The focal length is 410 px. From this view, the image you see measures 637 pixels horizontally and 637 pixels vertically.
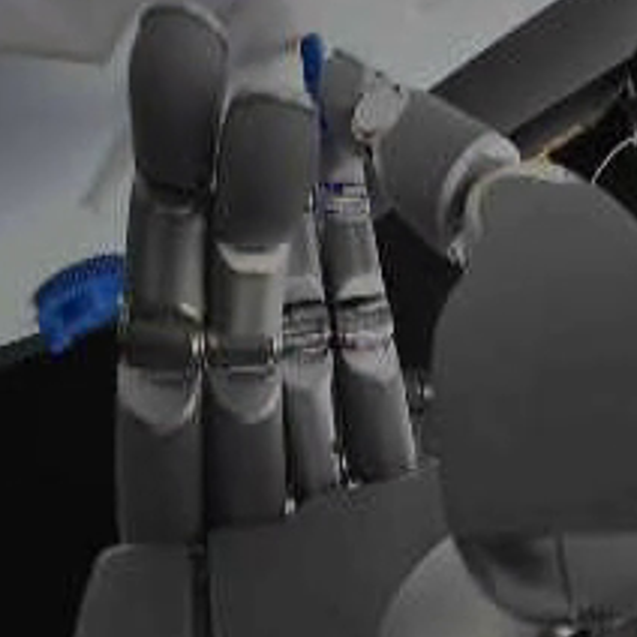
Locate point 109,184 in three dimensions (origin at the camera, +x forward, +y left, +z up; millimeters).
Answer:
(156, 89, 41)

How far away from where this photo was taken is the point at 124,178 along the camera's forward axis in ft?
0.52

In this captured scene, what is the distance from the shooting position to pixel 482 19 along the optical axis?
0.16 m

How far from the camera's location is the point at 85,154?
130 millimetres

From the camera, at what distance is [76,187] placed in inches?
5.72

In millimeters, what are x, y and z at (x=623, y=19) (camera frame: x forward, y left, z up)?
(249, -270, 215)

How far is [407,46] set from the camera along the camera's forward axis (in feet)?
0.53

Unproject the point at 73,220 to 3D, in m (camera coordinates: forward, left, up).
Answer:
(0.166, 0.112, 0.031)

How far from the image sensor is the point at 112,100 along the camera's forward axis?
11.3 cm

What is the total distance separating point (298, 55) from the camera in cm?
13.4

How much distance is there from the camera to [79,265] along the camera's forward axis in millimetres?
209

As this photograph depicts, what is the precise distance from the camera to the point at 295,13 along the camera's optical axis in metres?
0.11
